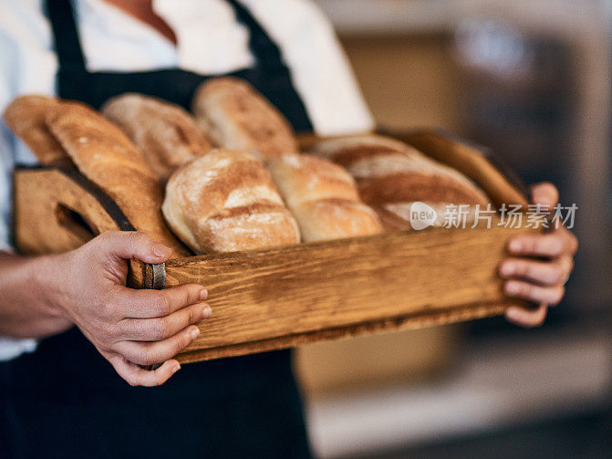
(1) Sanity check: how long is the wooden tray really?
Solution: Roughly 18.2 inches
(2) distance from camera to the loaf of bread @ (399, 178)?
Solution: Roughly 39.0 inches
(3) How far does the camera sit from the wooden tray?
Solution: Roughly 33.3 inches
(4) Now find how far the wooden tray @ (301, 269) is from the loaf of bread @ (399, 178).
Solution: Roughly 7.8 inches
